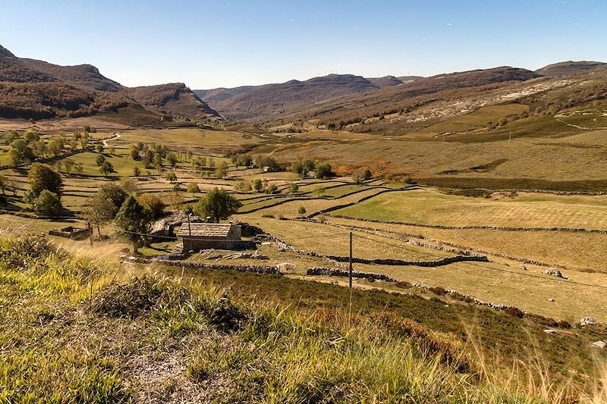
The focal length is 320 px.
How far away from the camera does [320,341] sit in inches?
193

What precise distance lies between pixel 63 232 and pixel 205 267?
23.9m

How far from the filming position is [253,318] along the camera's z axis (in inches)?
212

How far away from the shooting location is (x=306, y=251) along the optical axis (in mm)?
41406

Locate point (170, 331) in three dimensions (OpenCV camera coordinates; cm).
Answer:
(-210, 205, 499)

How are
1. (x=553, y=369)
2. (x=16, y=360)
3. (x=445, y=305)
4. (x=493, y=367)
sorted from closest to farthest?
(x=16, y=360) → (x=493, y=367) → (x=553, y=369) → (x=445, y=305)

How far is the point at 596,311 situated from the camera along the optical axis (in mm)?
25953

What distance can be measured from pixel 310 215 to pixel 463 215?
32.1 metres

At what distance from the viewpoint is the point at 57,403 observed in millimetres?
3410

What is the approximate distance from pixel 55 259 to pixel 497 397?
8.65m

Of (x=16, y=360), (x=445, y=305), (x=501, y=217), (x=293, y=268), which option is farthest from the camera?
(x=501, y=217)

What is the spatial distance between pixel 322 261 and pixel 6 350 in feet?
110

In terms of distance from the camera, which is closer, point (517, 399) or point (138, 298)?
point (517, 399)

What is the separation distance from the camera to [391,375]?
407 centimetres

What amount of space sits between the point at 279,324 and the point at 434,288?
27882mm

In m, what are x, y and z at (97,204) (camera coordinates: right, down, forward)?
(-32.15, 0.36, 49.34)

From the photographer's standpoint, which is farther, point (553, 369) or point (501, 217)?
point (501, 217)

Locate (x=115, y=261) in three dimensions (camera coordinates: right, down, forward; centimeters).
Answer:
(-470, 150, 792)

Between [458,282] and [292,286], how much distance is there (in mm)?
18703

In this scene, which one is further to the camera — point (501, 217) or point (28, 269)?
point (501, 217)

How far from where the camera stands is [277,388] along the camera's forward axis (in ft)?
12.8

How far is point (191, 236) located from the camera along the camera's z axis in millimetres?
41906

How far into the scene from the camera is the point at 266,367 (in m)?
4.27
